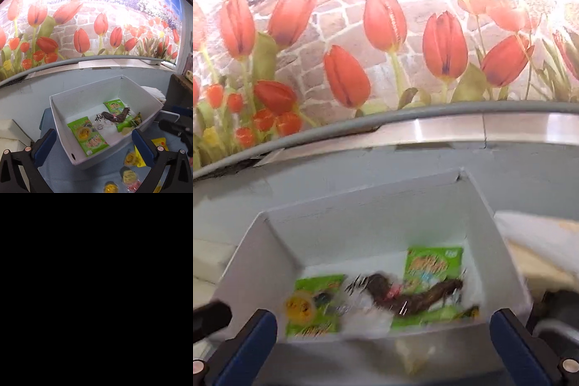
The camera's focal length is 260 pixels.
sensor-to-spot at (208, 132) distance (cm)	45.0
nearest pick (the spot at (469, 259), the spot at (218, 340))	spot at (218, 340)
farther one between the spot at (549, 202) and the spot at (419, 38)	spot at (549, 202)
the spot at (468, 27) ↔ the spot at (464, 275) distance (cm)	32.4
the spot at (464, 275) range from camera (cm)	30.3
